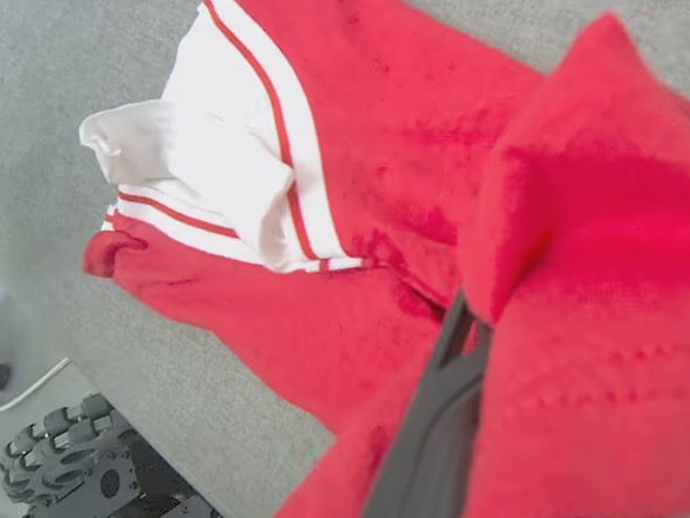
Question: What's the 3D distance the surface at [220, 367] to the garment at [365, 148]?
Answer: 0.117 metres

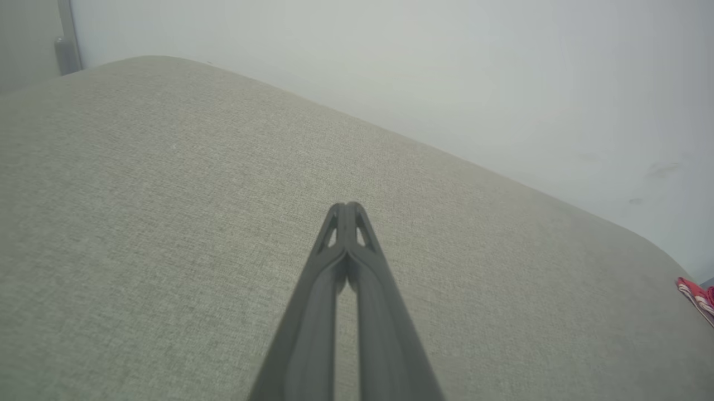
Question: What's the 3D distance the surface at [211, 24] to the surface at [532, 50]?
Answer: 0.667 metres

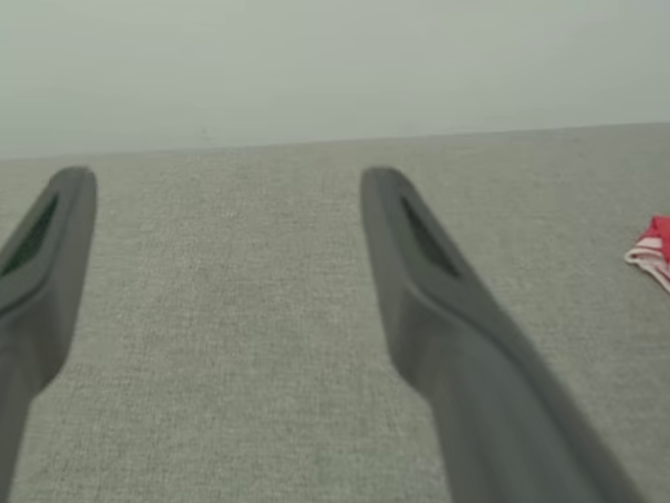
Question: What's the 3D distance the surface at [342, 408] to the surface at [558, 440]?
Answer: 0.209 metres

